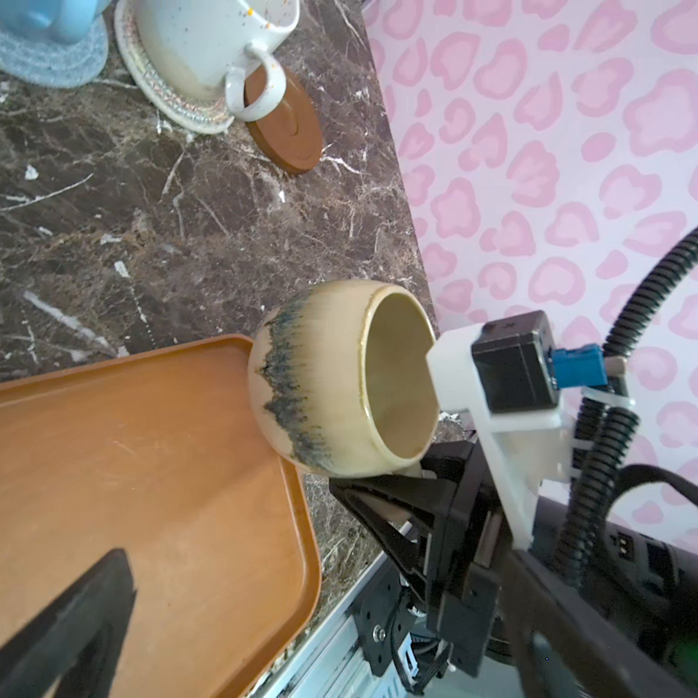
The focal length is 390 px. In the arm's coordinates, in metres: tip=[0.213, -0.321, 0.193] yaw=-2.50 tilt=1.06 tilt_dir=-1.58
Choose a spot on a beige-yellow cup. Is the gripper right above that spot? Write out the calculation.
Beige-yellow cup: at (345, 403)
Going straight down, the gripper lands at: (58, 523)
Offset right in the picture ≈ 0.056 m
Offset up in the picture ≈ 0.048 m
Picture right, in the arm's axes = (cos(yaw), sin(yaw)) = (cos(-2.50), sin(-2.50)) = (-0.801, -0.598)
Picture up, in the arm's axes = (-sin(yaw), cos(yaw)) = (0.598, -0.801)
Move = offset right · picture right + offset up · picture up = 0.056 · (-0.801, -0.598) + 0.048 · (0.598, -0.801) = (-0.016, -0.072) m
New position = tip + move = (0.213, -0.321) + (-0.016, -0.072) = (0.197, -0.393) m
Length of the move = √((-0.016)² + (-0.072)²) = 0.074 m
Lined up (within 0.02 m)? 0.074 ≥ 0.02, so no
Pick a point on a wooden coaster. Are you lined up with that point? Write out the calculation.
Wooden coaster: at (287, 132)
Going straight down, the gripper lands at: (58, 523)
Offset right in the picture ≈ 0.147 m
Offset up in the picture ≈ 0.338 m
Picture right, in the arm's axes = (cos(yaw), sin(yaw)) = (cos(-2.50), sin(-2.50)) = (-0.801, -0.598)
Picture up, in the arm's axes = (-sin(yaw), cos(yaw)) = (0.598, -0.801)
Move = offset right · picture right + offset up · picture up = 0.147 · (-0.801, -0.598) + 0.338 · (0.598, -0.801) = (0.084, -0.359) m
New position = tip + move = (0.213, -0.321) + (0.084, -0.359) = (0.297, -0.680) m
Length of the move = √(0.084² + (-0.359)²) = 0.369 m
Lined up (within 0.02 m)? 0.369 ≥ 0.02, so no
